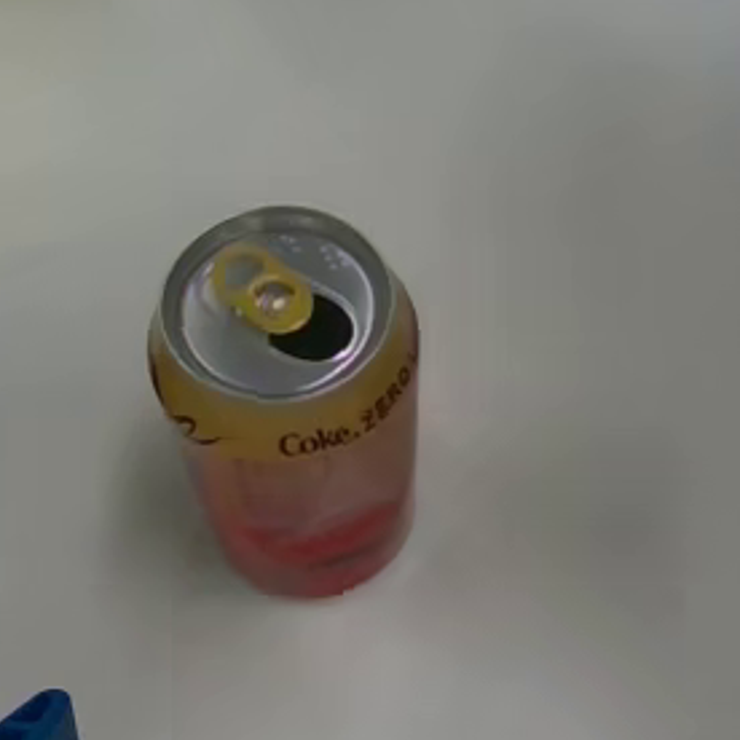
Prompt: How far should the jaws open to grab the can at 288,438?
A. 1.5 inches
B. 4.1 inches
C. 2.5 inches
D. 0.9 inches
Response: C

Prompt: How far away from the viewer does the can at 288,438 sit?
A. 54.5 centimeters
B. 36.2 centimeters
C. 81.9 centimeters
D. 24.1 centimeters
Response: D

